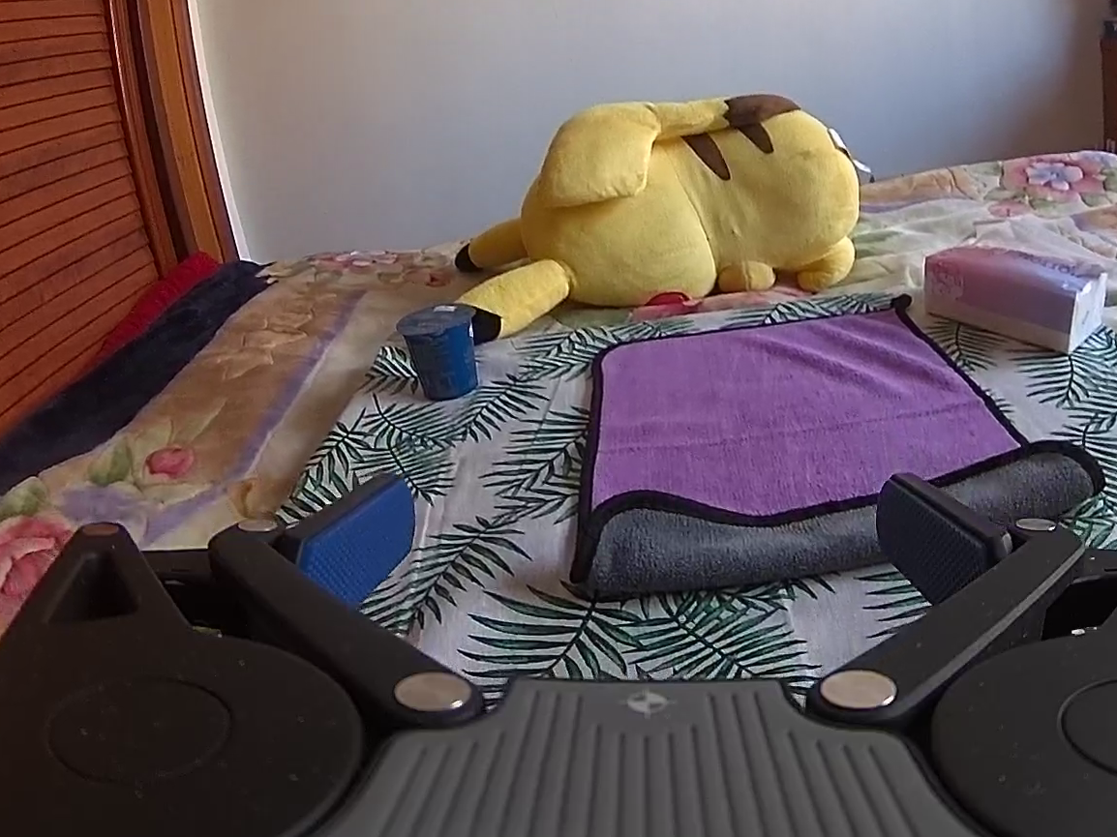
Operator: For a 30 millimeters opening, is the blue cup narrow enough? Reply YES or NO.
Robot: NO.
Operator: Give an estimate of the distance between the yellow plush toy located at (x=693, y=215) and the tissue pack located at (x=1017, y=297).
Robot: About 348 millimeters.
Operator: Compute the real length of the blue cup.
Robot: About 79 millimeters.
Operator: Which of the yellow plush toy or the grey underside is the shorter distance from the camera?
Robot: The grey underside.
